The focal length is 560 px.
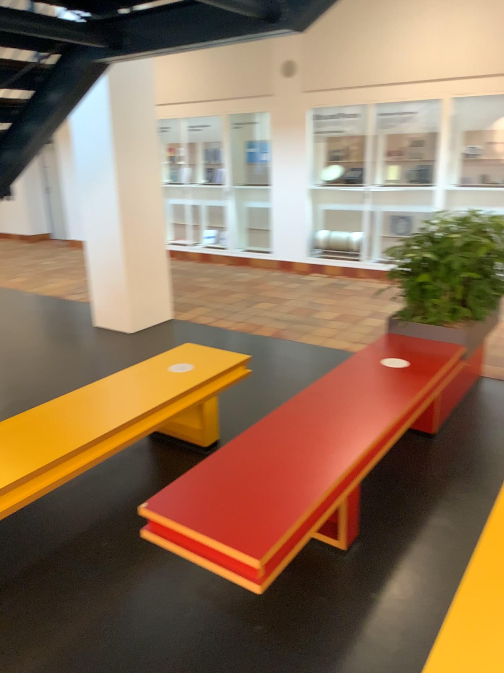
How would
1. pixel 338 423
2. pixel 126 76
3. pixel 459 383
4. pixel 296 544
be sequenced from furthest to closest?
pixel 126 76, pixel 459 383, pixel 338 423, pixel 296 544

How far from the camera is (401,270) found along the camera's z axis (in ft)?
12.0

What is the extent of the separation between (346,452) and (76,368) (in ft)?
9.05

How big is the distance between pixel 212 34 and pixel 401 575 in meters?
2.57

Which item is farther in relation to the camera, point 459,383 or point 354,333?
point 354,333

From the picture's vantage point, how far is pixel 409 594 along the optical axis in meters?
2.08

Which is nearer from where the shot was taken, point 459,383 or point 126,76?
point 459,383

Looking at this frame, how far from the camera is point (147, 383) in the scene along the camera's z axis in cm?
291

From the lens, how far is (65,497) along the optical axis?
8.85 feet

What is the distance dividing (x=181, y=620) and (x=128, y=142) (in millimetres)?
4124

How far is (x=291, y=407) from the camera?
2598 mm

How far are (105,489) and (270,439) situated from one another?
3.18ft

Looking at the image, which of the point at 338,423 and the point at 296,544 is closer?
the point at 296,544

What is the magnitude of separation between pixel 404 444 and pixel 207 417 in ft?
3.68

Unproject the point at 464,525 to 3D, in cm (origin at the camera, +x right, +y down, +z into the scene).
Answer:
(94, 86, 244)

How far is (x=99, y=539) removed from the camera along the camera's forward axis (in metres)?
2.41

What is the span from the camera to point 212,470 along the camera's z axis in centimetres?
212

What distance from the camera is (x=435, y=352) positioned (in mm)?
3213

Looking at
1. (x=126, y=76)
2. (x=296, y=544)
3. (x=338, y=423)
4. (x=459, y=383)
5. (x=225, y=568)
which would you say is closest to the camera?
(x=225, y=568)

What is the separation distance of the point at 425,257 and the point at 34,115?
8.78ft

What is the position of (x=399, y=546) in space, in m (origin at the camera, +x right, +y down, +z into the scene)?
(0.62, 0.91, 2.33)

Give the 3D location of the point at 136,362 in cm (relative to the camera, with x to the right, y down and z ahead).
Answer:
(-91, 27, 444)

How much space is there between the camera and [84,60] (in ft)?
10.5
